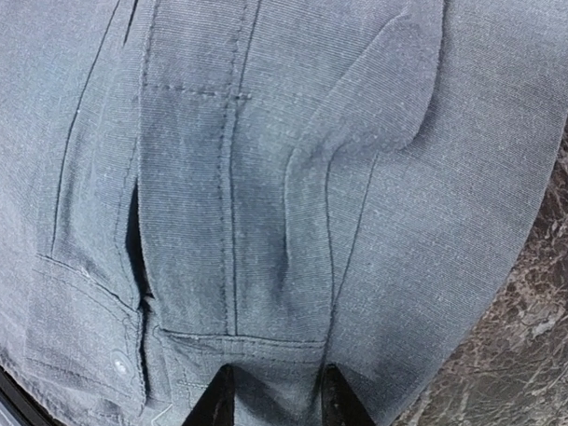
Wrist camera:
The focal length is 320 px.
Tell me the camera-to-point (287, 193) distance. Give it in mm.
80 millimeters, roughly.
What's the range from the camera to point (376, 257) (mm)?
Somewhere near 83 millimeters.
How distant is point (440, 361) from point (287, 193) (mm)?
Roughly 70 millimeters.
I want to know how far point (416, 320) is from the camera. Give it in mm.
Estimated at 83 millimeters.
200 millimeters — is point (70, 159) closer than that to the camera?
Yep
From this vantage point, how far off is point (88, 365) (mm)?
It's about 98 millimeters away.
